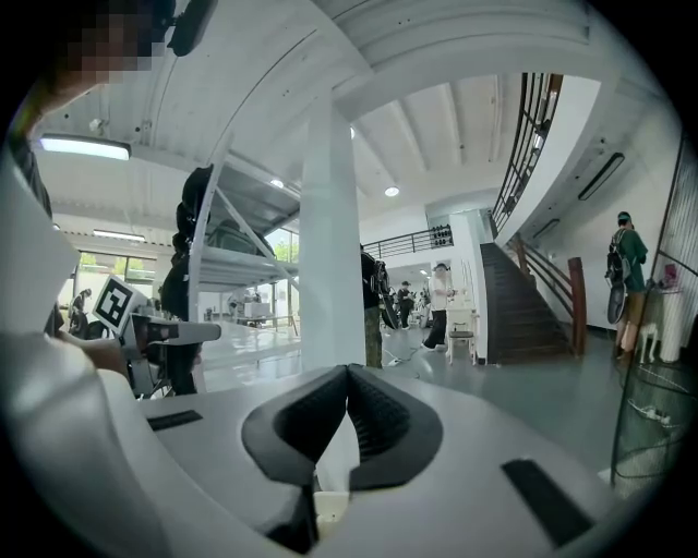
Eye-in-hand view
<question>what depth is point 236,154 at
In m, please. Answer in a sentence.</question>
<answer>I'd estimate 0.54 m.</answer>
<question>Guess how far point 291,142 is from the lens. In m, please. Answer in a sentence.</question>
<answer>I'd estimate 1.19 m.</answer>
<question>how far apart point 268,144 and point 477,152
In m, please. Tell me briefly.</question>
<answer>7.34 m</answer>
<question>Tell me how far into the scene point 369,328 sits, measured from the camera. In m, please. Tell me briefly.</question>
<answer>1.87 m, roughly.</answer>
